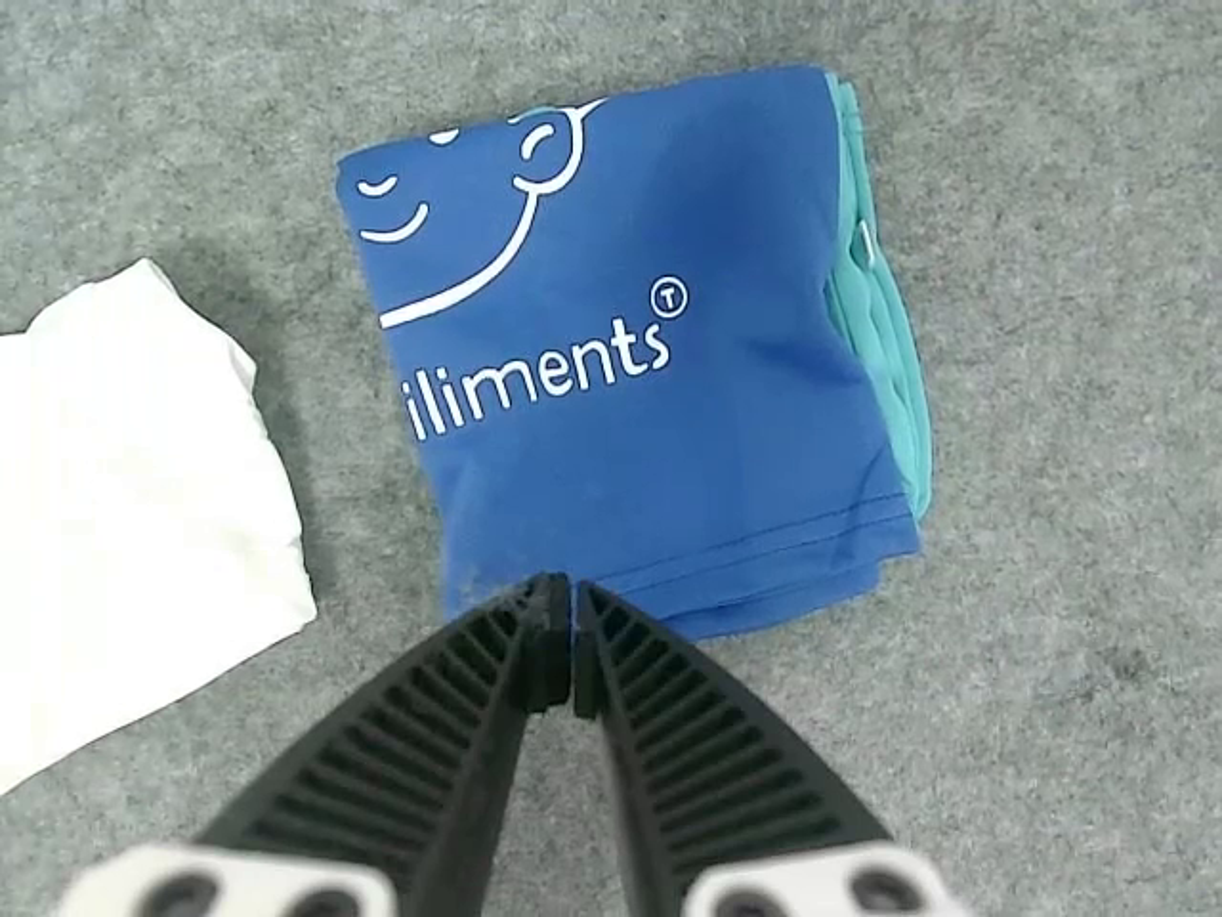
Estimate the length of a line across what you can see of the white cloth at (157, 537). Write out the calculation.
True size: about 14.2 cm
Edges: (157, 268), (157, 707)
Apparent size = 707 - 268 = 439 px
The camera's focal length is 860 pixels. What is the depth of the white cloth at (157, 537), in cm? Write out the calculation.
Distance from the camera = focal length * true size / apparent size = 860 * 14.2 / 439 = 27.8 cm
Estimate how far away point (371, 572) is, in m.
0.291
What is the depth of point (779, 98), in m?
0.254
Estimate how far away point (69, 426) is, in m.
0.283
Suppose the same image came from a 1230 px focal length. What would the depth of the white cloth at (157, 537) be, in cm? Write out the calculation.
Distance from the camera = focal length * true size / apparent size = 1230 * 14.2 / 439 = 39.8 cm
